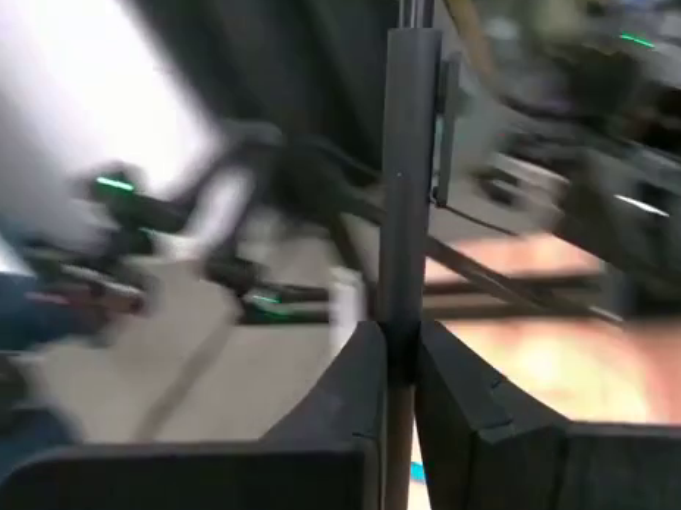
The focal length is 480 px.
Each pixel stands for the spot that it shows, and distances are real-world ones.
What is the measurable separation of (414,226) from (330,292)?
2.383 feet

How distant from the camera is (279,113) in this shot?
555 mm

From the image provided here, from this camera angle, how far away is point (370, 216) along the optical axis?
60.6 centimetres

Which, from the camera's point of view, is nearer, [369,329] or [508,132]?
[369,329]

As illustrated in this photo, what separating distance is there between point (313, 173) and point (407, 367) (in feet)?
1.677

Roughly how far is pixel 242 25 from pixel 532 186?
363 mm

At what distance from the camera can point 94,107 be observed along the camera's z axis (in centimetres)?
294.9

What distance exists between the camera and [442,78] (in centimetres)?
9.4

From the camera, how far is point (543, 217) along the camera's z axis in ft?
1.030

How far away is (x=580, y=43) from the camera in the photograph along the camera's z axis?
12.73 inches

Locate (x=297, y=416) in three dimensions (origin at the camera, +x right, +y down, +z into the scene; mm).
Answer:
(-6, 21, 62)

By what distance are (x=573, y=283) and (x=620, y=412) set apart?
7.46 inches

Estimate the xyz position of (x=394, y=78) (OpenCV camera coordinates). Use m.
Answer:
(0.010, -0.034, 0.091)

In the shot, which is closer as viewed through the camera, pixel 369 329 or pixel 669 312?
pixel 369 329

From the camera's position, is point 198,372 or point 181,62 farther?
point 181,62

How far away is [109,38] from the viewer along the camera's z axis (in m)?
2.781

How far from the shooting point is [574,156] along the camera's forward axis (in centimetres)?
29.2

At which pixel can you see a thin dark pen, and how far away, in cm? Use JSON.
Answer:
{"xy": [407, 183], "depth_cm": 9.4}
